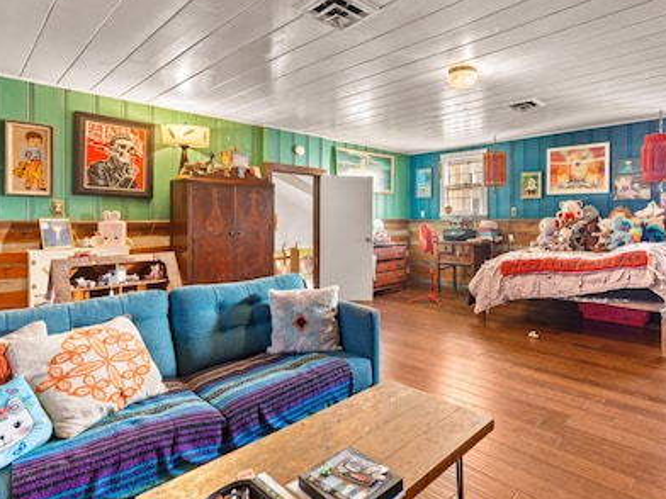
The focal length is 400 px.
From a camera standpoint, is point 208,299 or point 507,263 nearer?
point 208,299

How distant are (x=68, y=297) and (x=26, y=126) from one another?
1.52 m

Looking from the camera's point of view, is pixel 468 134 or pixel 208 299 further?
pixel 468 134

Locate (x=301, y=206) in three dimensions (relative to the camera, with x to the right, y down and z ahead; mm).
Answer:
(-382, -650, 6144)

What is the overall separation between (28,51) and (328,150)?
3531 mm

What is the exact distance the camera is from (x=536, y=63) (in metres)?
2.80

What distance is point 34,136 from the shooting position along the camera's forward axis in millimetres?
4025

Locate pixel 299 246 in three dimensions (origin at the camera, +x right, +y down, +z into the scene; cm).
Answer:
(-40, -4, 609)

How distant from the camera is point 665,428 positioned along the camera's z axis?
2021 millimetres

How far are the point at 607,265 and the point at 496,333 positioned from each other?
1.28 meters

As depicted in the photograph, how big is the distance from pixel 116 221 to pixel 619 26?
4.51 metres

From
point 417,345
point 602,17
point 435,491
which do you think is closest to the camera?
point 435,491

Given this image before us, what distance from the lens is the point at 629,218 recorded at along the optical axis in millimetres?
4254

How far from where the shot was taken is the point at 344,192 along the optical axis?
588cm

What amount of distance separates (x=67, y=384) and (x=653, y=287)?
4.02 metres

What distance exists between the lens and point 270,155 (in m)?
5.47

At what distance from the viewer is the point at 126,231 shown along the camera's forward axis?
14.6 ft

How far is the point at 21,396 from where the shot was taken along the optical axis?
1.64 meters

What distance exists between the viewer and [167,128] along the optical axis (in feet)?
14.5

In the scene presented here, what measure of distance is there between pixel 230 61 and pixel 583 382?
3528mm

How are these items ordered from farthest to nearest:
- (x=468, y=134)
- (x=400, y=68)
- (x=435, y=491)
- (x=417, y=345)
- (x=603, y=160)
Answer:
(x=468, y=134)
(x=603, y=160)
(x=417, y=345)
(x=400, y=68)
(x=435, y=491)

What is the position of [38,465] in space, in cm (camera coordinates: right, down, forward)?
(-91, 69, 149)

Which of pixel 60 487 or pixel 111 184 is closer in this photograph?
pixel 60 487
